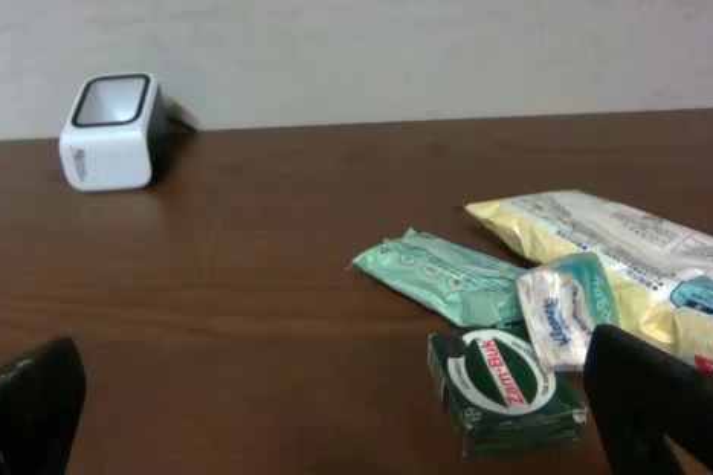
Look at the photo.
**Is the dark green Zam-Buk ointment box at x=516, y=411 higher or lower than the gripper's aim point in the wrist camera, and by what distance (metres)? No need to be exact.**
down by 0.13m

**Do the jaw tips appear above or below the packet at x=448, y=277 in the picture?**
below

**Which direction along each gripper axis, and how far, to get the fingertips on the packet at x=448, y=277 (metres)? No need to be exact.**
right by 0.08m, down by 0.11m and forward by 0.20m

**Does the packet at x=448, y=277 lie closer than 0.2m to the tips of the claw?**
nope

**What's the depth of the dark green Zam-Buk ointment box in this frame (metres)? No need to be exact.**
0.24m

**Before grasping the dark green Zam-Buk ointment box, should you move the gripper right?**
yep

